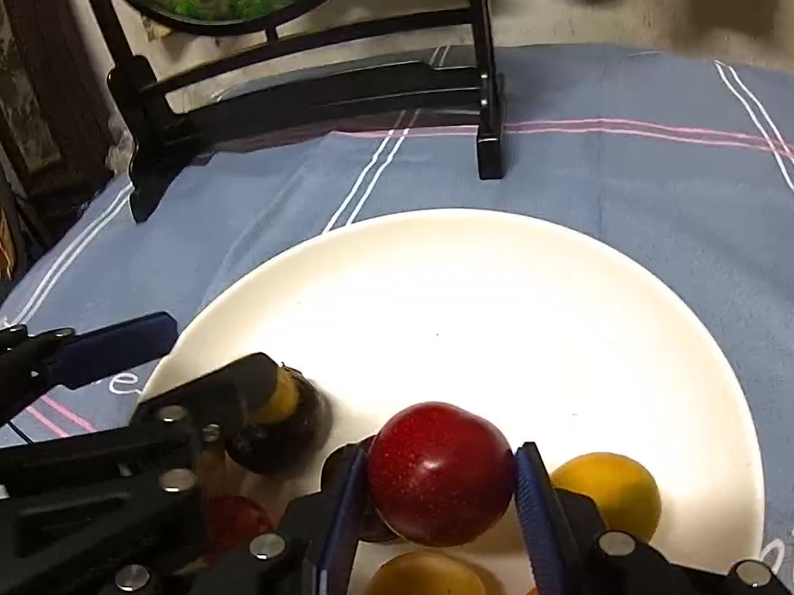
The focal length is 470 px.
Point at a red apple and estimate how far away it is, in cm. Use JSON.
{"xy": [439, 468], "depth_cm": 10.0}
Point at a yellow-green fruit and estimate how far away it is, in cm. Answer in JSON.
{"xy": [625, 492], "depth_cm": 12.3}
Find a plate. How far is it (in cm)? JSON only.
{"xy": [519, 320], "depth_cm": 20.7}
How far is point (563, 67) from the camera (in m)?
0.39
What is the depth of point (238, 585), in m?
0.06
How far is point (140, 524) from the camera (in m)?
0.07
